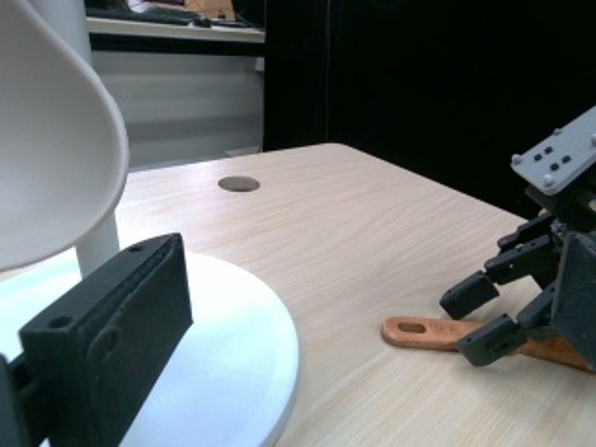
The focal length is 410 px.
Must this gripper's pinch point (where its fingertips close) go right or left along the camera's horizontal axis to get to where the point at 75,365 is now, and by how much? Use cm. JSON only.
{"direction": "left", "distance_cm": 5.2}

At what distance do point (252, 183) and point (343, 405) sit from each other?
0.32 metres

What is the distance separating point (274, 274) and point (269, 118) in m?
1.16

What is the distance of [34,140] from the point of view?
0.13 m

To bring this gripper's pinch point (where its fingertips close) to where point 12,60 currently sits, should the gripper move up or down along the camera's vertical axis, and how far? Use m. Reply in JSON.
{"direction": "up", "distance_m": 0.054}

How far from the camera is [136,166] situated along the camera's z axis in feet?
5.23

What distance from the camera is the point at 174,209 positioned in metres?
0.42

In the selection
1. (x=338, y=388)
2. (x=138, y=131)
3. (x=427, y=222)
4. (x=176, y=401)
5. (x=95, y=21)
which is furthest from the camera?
(x=138, y=131)

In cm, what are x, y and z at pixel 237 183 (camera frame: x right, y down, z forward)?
(-7.2, -4.8, 49.8)

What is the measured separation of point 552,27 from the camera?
0.95m

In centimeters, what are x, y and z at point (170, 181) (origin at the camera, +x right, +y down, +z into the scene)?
(-14.7, -4.9, 48.2)

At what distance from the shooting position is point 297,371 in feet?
0.77

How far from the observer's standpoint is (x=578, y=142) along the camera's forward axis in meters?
0.22

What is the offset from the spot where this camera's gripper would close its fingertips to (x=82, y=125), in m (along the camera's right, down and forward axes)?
(-0.082, -0.036, 0.011)

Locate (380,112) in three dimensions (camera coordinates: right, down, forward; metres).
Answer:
(0.299, -0.398, 1.432)

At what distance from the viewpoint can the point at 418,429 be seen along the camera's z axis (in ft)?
0.71

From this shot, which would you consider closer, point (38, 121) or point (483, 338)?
point (38, 121)

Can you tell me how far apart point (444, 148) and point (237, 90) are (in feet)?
3.04

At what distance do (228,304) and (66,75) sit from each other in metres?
0.19

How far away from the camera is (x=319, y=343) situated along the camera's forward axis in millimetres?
269

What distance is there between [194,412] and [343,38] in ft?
4.80

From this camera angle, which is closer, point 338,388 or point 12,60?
point 12,60

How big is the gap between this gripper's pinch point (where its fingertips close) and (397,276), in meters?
0.25

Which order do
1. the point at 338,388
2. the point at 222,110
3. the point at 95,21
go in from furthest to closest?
the point at 222,110 → the point at 95,21 → the point at 338,388

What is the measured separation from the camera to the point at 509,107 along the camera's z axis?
1.09m

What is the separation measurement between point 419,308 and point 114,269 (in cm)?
27.0

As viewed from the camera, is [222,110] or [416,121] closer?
[416,121]
